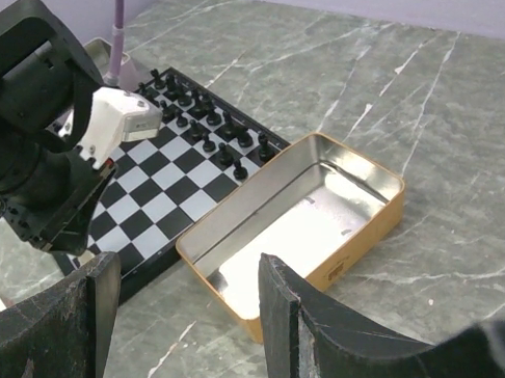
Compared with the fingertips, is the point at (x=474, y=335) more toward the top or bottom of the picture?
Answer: Bottom.
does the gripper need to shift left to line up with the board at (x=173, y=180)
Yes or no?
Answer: Yes.
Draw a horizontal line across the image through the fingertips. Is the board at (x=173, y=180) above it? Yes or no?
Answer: Yes.
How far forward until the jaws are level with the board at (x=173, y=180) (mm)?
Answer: 280 mm.
